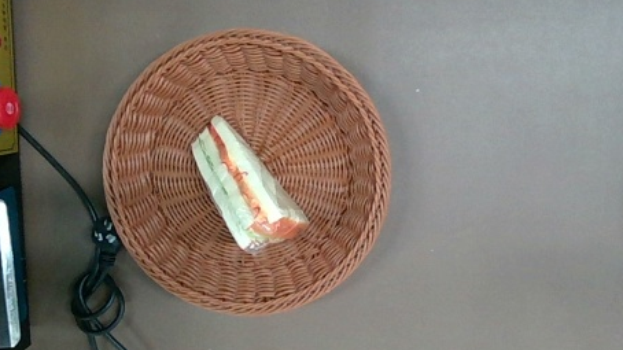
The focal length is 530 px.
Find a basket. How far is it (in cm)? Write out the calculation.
Pixel: (331, 105)
Edge pixels: (103, 172), (390, 172)
Apparent size = 390 - 103 = 287 px
Real size ≈ 29.2 cm
Distance from the camera = focal length * real size / apparent size = 530 * 29.2 / 287 = 53.9 cm
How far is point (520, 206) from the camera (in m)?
0.601
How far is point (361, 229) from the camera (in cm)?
55.4
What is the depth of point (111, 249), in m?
0.595
